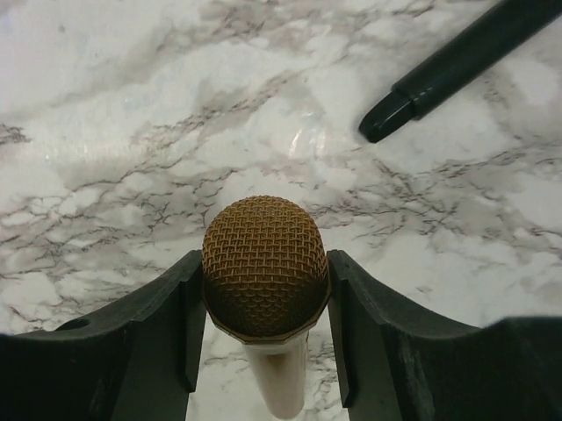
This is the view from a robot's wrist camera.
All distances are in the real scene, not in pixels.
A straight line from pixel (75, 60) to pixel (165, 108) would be 7.0 centimeters long.
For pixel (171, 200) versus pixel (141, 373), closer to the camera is pixel (141, 373).
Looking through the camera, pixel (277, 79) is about 25.1 centimeters away.
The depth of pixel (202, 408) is 29.2 centimeters.
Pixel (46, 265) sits 26.5 centimeters from the camera.
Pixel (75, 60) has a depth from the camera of 24.2 centimeters.
